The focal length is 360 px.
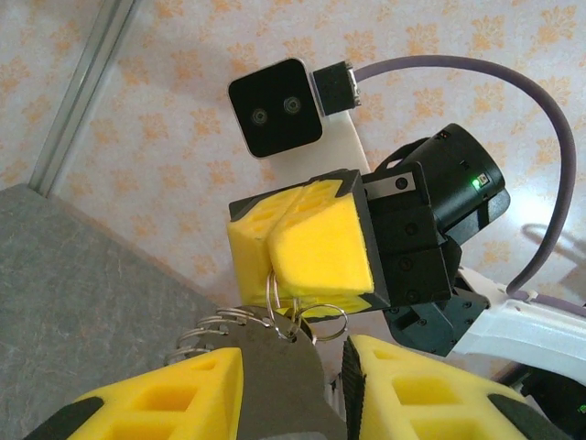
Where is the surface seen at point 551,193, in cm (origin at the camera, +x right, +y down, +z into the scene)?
(46.0, -4.7, 62.4)

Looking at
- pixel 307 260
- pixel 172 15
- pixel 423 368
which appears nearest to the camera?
pixel 423 368

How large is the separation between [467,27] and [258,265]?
0.59 meters

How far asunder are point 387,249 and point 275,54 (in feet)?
1.63

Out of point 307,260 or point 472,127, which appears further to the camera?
point 472,127

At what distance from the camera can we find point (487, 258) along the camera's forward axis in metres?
0.68

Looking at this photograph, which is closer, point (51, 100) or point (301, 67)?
point (301, 67)

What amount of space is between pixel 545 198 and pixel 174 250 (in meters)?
0.70

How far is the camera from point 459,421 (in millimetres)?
57

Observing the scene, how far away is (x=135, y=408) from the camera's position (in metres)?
0.06

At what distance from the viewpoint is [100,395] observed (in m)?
0.07

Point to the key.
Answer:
(275, 379)

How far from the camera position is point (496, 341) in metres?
0.29

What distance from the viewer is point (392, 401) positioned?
0.206 ft

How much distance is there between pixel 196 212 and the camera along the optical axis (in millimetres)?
695

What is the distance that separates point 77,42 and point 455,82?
591mm

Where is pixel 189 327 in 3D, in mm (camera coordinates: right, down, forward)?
(-173, 187, 631)

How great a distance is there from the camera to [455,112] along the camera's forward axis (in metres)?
0.59
